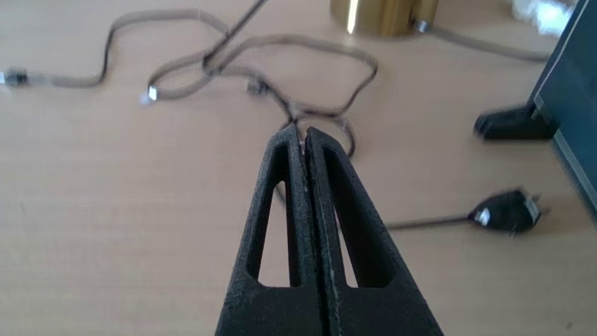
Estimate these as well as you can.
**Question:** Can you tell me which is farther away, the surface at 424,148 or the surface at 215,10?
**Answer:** The more distant is the surface at 215,10.

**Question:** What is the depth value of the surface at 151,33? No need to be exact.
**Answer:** It's 52 centimeters away.

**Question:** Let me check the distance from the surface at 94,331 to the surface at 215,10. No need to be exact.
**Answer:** 40 centimeters or so.

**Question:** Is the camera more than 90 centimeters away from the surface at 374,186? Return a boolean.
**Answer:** false

